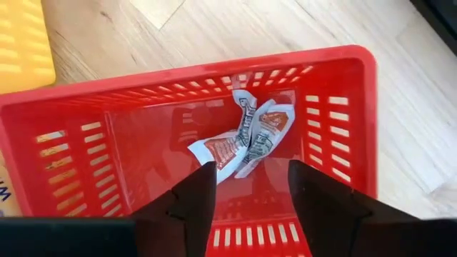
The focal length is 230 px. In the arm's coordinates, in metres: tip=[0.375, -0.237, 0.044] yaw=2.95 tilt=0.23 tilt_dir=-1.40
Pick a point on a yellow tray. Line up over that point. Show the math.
Yellow tray: pixel (27, 73)
Going straight down, the gripper lands at: (250, 153)
Gap right in the image: about -0.118 m
Gap up in the image: about 0.045 m
Image right, in the arm's axes = (cos(yaw), sin(yaw)) = (cos(2.95), sin(2.95)) = (-0.982, 0.190)
Image up, in the arm's axes = (-sin(yaw), cos(yaw)) = (-0.190, -0.982)
Move = gap right * image right + gap up * image up = -0.118 * (-0.982, 0.190) + 0.045 * (-0.190, -0.982) = (0.107, -0.067) m
Goal = tip + move = (0.375, -0.237) + (0.107, -0.067) = (0.482, -0.304) m
Distance to move = sqrt(0.107^2 + (-0.067)^2) = 0.126 m
Already lined up (within 0.02 m)? 0.126 >= 0.02, so no
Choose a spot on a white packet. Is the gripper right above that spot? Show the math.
White packet: pixel (272, 125)
Going straight down, the gripper lands at: (250, 153)
Gap right in the image: about 0.012 m
Gap up in the image: about 0.017 m
Image right, in the arm's axes = (cos(yaw), sin(yaw)) = (cos(2.95), sin(2.95)) = (-0.982, 0.190)
Image up, in the arm's axes = (-sin(yaw), cos(yaw)) = (-0.190, -0.982)
Move = gap right * image right + gap up * image up = 0.012 * (-0.982, 0.190) + 0.017 * (-0.190, -0.982) = (-0.015, -0.014) m
Goal = tip + move = (0.375, -0.237) + (-0.015, -0.014) = (0.360, -0.251) m
Distance to move = sqrt((-0.015)^2 + (-0.014)^2) = 0.021 m
Lined up (within 0.02 m)? 0.021 >= 0.02, so no
